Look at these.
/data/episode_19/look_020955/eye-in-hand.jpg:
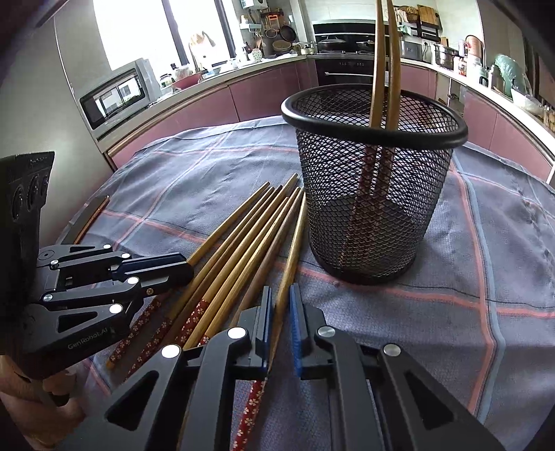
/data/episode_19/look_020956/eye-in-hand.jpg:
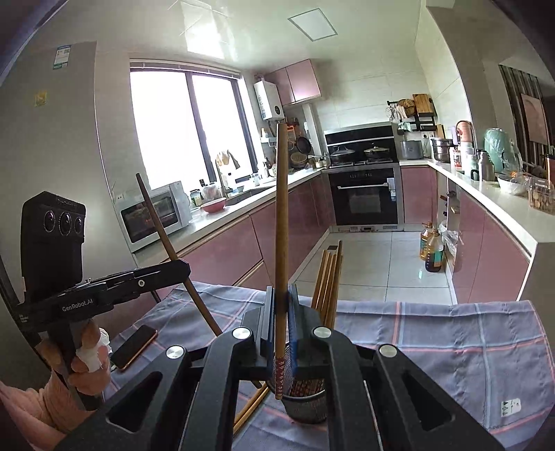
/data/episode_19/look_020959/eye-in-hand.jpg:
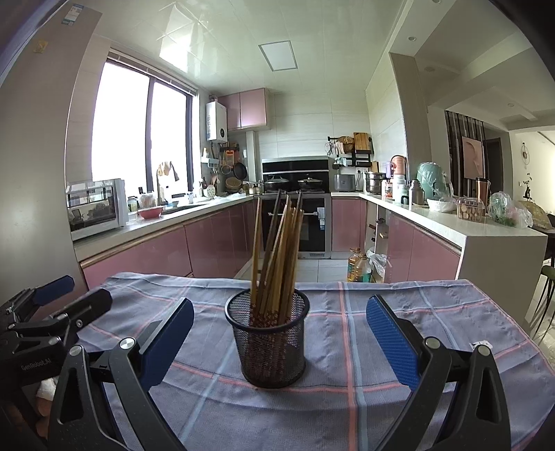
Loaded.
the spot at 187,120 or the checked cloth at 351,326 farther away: The spot at 187,120
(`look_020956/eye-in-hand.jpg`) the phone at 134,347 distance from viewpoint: 381 millimeters
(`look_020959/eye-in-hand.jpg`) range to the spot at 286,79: 2146 millimeters
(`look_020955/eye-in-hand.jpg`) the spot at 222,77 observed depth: 833 millimeters
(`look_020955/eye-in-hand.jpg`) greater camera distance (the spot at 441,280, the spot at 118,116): The spot at 118,116
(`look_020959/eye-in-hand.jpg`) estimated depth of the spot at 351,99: 2435 millimeters
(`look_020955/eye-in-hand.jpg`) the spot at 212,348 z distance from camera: 70 millimeters
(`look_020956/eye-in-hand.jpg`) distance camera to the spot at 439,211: 1578 millimeters
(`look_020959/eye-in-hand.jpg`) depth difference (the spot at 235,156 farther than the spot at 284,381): 2665 millimeters
